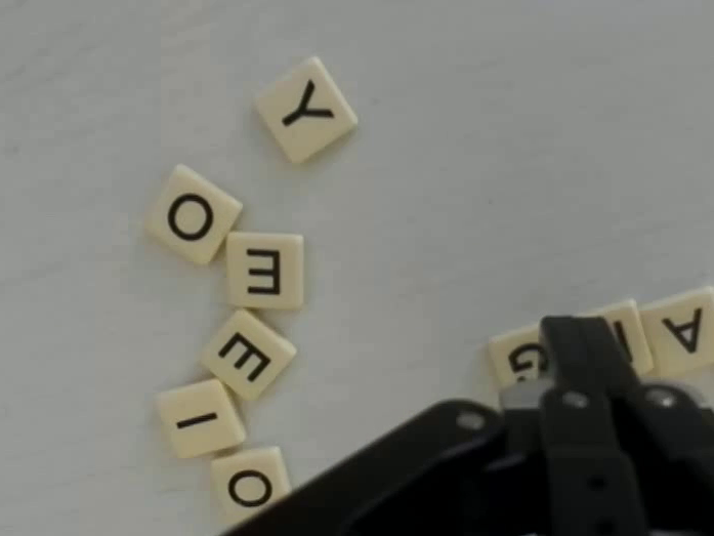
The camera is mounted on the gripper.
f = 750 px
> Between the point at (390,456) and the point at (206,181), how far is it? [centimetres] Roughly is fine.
approx. 10 cm
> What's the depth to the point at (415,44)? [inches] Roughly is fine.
approx. 7 in
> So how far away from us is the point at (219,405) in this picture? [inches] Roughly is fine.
approx. 8 in
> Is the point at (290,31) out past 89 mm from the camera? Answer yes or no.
yes
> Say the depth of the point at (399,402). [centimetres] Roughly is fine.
approx. 19 cm
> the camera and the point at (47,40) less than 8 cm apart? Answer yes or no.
no
